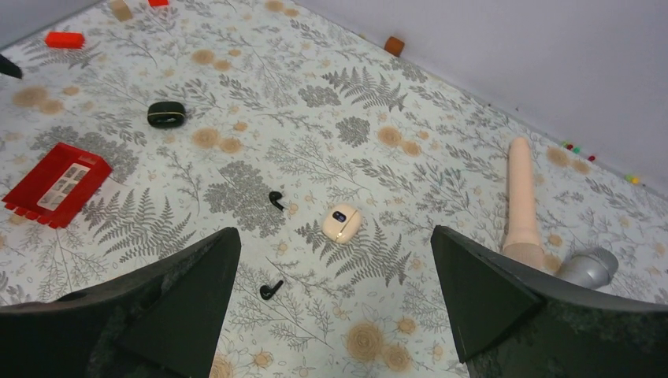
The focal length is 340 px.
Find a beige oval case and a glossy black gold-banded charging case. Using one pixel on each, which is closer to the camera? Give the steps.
Beige oval case: pixel (339, 230), depth ≈ 44.2 cm
Glossy black gold-banded charging case: pixel (165, 116), depth ≈ 50.2 cm
Comparison: 44.2 < 50.2
Closer to the camera: beige oval case
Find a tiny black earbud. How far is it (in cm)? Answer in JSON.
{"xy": [274, 196], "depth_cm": 47.1}
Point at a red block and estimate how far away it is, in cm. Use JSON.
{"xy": [61, 39], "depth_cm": 56.9}
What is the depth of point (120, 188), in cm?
46.1
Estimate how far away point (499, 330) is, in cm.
8.9
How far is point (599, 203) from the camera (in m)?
0.539
